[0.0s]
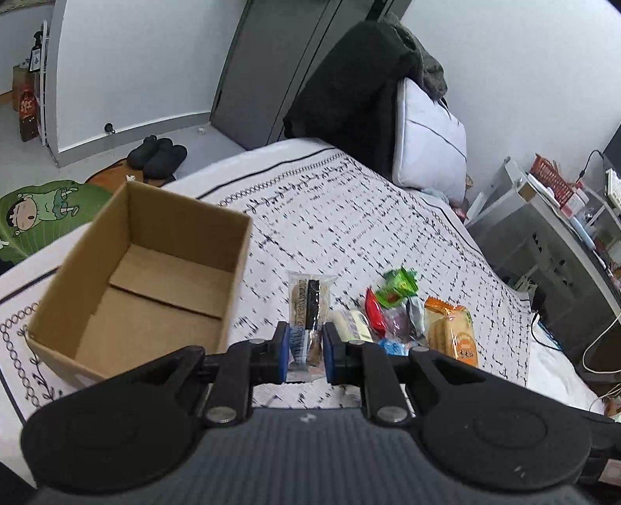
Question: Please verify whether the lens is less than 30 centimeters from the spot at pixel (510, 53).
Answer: No

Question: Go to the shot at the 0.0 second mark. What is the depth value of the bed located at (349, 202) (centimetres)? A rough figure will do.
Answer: 56

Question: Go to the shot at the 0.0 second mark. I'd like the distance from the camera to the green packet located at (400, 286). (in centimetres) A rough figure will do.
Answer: 39

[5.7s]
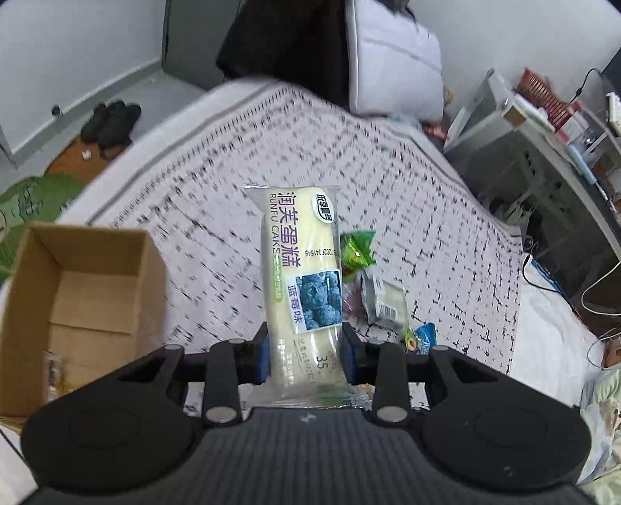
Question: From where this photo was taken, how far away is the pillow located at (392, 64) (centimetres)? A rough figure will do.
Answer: 51

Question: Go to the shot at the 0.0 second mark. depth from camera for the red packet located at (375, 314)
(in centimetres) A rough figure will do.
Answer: 36

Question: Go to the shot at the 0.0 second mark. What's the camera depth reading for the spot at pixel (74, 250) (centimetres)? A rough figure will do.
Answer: 19

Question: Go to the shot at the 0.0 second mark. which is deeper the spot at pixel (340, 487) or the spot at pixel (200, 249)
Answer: spot at pixel (200, 249)

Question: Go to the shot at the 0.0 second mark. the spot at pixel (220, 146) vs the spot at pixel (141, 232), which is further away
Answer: spot at pixel (220, 146)

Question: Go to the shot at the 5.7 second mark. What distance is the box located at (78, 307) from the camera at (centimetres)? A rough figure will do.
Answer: 25

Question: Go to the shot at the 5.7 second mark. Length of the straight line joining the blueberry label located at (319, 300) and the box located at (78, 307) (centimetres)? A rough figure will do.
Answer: 30

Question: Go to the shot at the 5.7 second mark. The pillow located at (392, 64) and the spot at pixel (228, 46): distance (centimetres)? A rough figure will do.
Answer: 35

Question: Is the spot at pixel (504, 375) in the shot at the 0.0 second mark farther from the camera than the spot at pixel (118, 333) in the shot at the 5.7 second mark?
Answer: Yes

